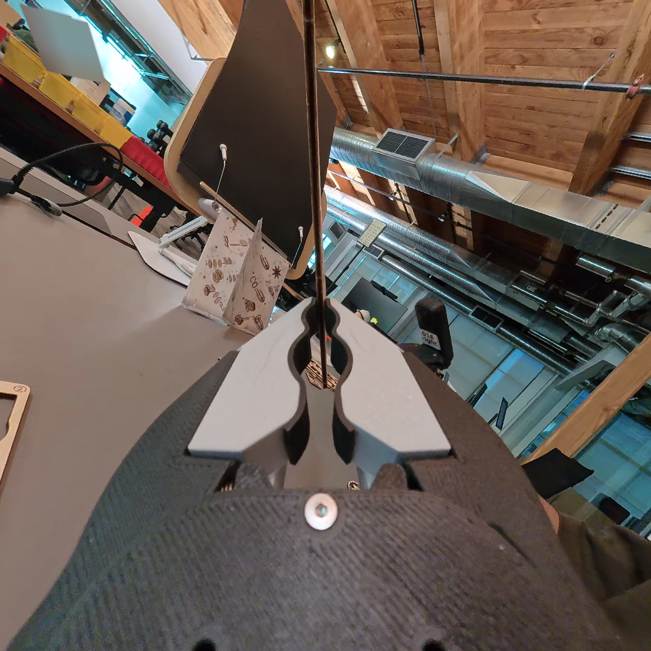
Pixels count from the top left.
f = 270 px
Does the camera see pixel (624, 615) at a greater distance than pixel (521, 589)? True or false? True.
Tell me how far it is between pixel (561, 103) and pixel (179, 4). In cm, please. 537 centimeters.
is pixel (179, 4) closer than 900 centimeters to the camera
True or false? True.
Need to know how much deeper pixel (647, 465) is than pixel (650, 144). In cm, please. 257 centimeters.
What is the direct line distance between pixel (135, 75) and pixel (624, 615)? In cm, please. 753 centimeters.
